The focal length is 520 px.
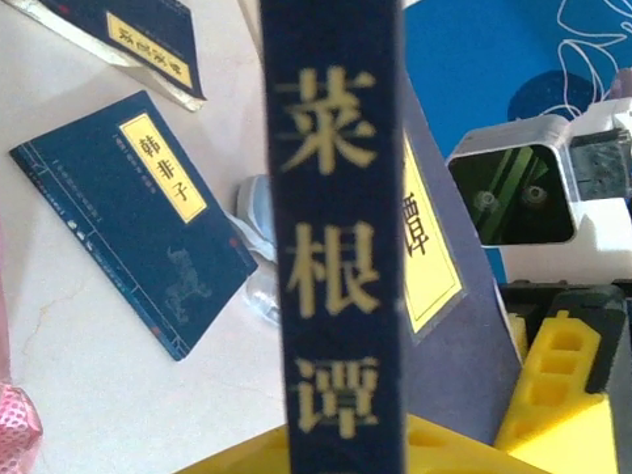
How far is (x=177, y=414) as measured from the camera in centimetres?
37.8

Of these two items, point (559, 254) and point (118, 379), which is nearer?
point (559, 254)

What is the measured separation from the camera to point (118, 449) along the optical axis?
13.00 inches

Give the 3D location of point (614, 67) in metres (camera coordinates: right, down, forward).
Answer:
(0.347, -0.198, 0.580)

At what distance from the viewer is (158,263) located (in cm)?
40.2

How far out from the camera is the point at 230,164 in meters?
0.550

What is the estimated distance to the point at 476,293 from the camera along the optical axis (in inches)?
5.73

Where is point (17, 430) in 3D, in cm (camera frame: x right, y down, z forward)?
(-13.0, 8.4, 22.9)

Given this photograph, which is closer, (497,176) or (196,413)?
(497,176)

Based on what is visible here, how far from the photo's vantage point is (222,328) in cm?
45.0

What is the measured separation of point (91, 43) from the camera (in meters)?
0.424

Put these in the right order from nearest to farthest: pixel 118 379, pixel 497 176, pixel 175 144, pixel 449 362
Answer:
1. pixel 449 362
2. pixel 497 176
3. pixel 118 379
4. pixel 175 144

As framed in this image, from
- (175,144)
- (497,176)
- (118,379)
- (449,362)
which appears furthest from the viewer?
(175,144)

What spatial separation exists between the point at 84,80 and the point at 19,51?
50 millimetres

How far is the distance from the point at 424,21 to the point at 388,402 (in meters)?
0.698

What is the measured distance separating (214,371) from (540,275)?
0.299 meters

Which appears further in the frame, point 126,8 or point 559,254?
point 126,8

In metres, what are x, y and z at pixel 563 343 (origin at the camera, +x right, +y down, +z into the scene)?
(0.080, 0.034, 0.160)

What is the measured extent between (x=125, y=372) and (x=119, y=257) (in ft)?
0.266

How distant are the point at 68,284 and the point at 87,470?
115 millimetres

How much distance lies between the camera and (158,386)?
37.2cm

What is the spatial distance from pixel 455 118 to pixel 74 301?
50.9cm

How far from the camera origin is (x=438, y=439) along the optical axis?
0.078 metres
